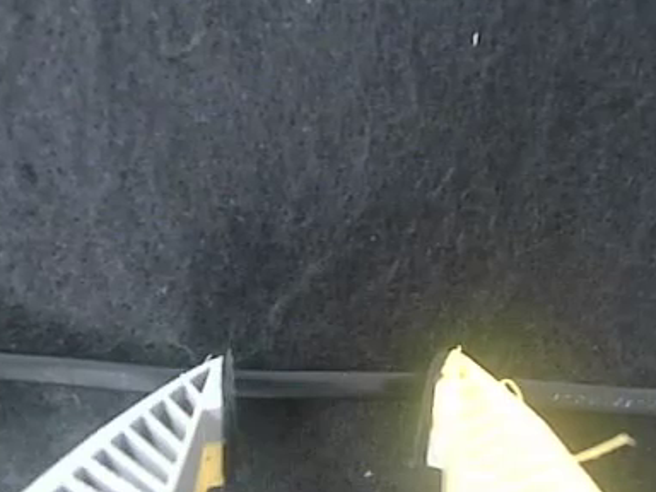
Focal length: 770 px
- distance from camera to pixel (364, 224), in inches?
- 5 in.
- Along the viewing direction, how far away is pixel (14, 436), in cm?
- 12 cm.
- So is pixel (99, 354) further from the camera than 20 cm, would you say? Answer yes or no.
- No.
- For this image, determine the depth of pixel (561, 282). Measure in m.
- 0.12 m.
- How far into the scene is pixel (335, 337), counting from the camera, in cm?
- 12 cm.
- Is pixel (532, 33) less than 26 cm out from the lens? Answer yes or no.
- Yes.
